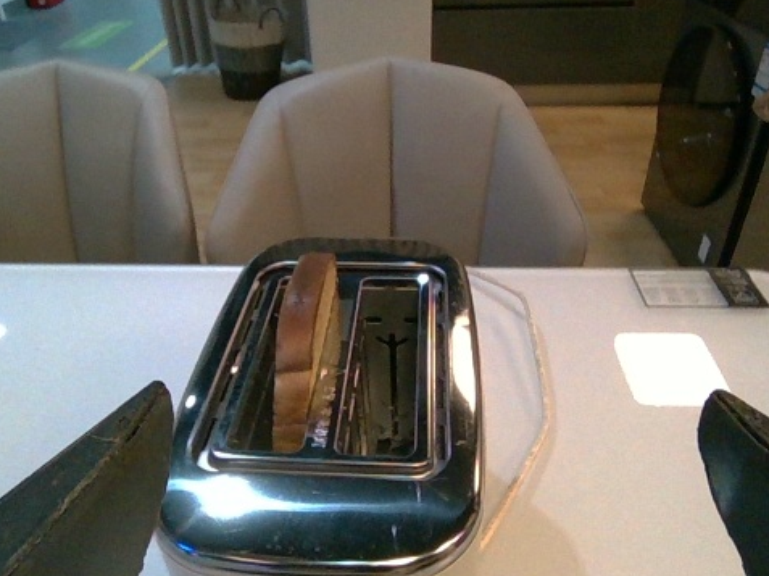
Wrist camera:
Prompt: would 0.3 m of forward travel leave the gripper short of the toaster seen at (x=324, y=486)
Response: nope

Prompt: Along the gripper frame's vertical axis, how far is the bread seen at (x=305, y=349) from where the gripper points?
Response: down 0.13 m

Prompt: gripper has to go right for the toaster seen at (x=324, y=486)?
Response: nope

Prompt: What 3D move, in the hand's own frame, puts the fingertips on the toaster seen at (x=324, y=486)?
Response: left 0.03 m, down 0.16 m, forward 0.12 m

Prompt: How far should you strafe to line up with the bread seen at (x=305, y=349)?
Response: left 0.05 m

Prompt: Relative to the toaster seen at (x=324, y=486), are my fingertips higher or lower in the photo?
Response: higher

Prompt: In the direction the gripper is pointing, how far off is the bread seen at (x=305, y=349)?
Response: 0.18 m

